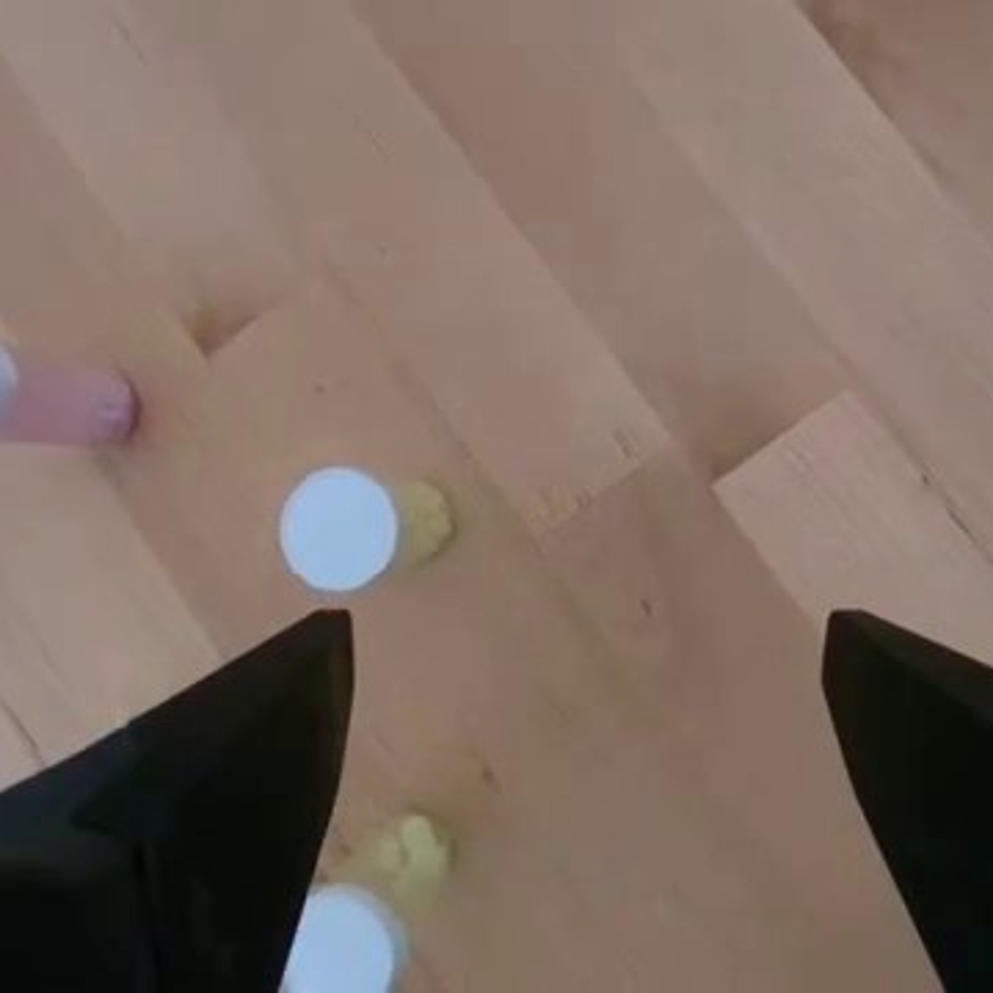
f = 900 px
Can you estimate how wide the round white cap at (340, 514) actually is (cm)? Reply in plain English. A gripper closing on the round white cap at (340, 514) needs an opening of about 2.6 centimetres.
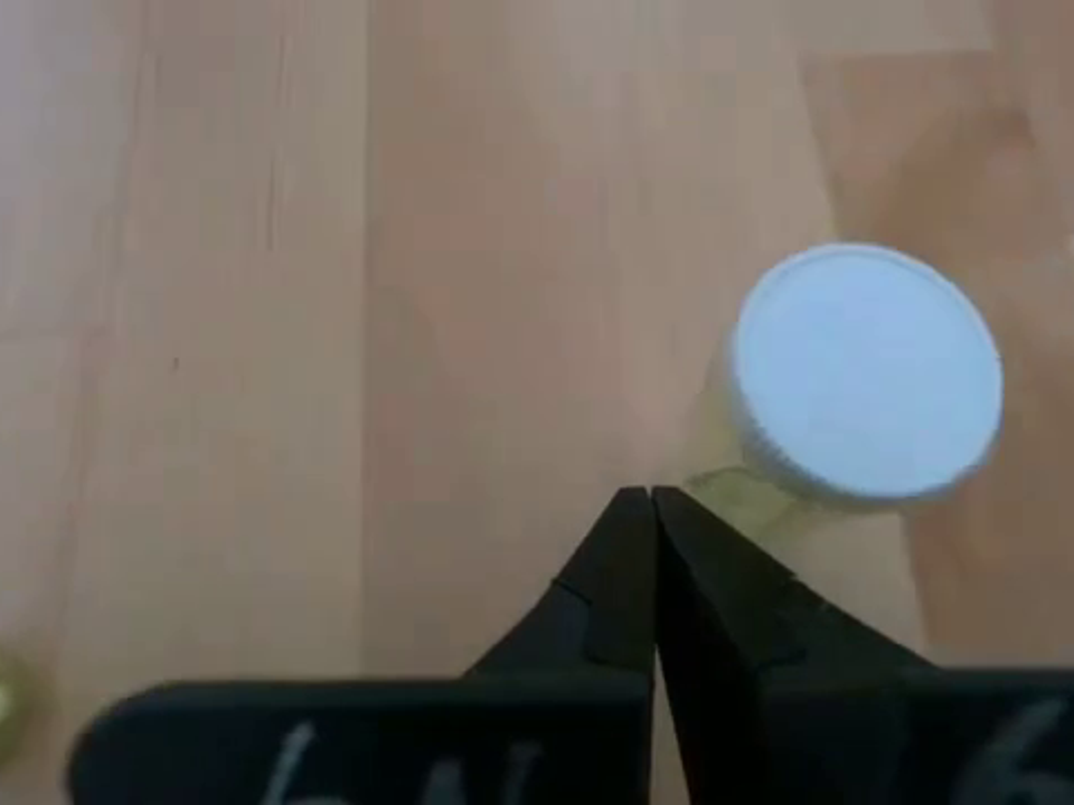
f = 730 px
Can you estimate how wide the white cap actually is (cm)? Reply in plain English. A gripper closing on the white cap needs an opening of about 2.6 centimetres.
